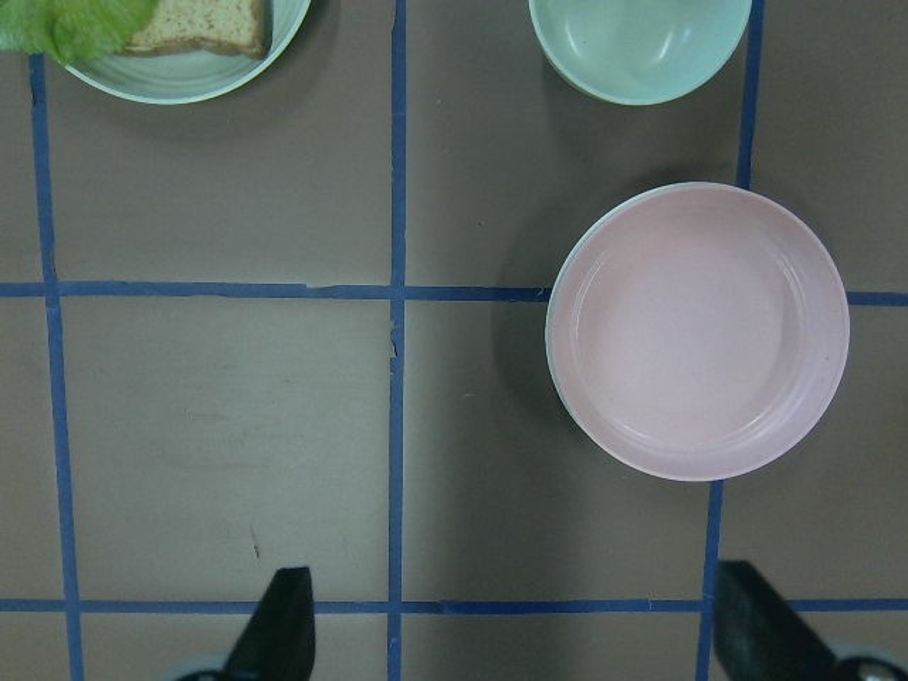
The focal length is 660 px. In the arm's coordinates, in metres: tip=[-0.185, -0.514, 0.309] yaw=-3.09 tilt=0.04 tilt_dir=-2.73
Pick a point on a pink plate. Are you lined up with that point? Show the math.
Pink plate: at (698, 319)
Going straight down, the gripper lands at: (461, 379)
Gap right in the image ≈ 0.171 m
Gap up in the image ≈ 0.040 m
Image right, in the arm's axes = (cos(yaw), sin(yaw)) = (cos(-3.09), sin(-3.09)) = (-0.999, -0.052)
Image up, in the arm's axes = (-sin(yaw), cos(yaw)) = (0.052, -0.999)
Move = gap right × image right + gap up × image up = 0.171 × (-0.999, -0.052) + 0.040 × (0.052, -0.999) = (-0.169, -0.049) m
Goal = tip + move = (-0.185, -0.514) + (-0.169, -0.049) = (-0.354, -0.563) m
Distance to move = √((-0.169)² + (-0.049)²) = 0.176 m
Lined up (within 0.02 m)? 0.176 ≥ 0.02, so no
